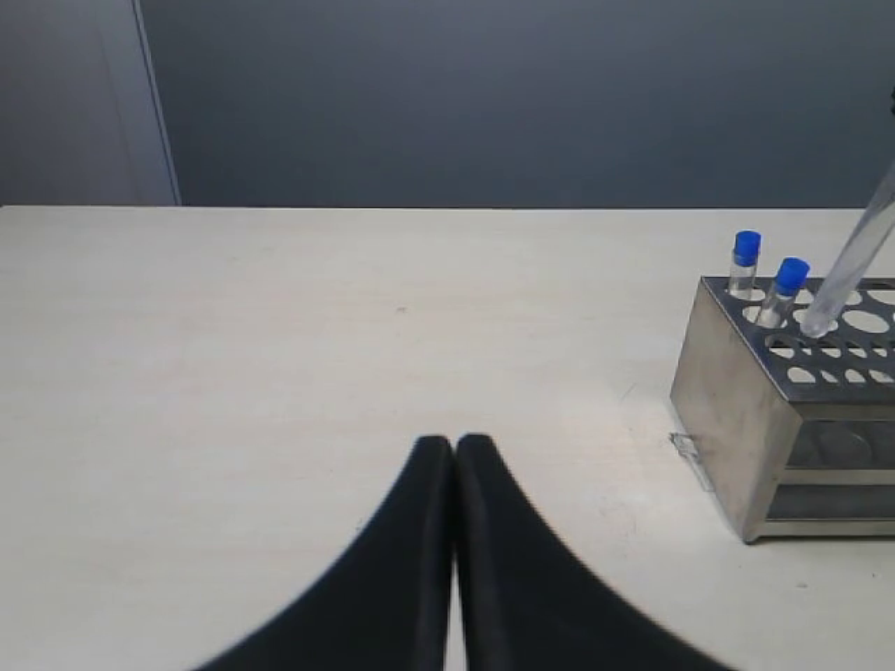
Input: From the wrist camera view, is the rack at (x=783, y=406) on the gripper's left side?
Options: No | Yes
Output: No
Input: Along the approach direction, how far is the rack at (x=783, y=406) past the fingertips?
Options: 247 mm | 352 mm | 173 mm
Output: 173 mm
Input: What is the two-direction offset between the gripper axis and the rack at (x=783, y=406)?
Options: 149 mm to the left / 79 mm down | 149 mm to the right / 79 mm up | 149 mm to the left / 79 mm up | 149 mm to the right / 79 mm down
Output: 149 mm to the right / 79 mm down
